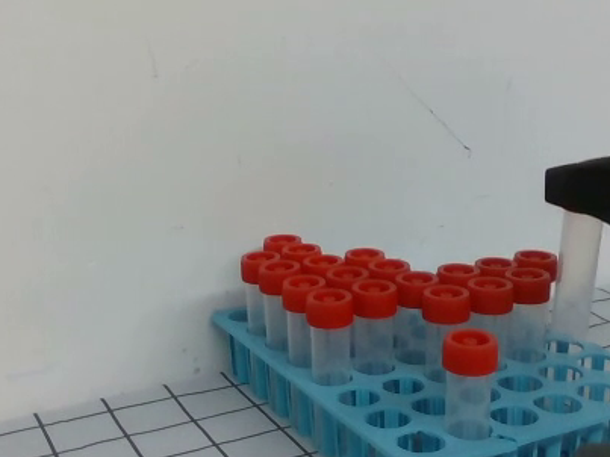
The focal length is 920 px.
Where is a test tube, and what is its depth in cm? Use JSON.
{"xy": [327, 303], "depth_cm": 55.5}
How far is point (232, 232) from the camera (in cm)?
67.8
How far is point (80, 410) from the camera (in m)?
0.659
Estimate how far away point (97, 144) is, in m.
0.612
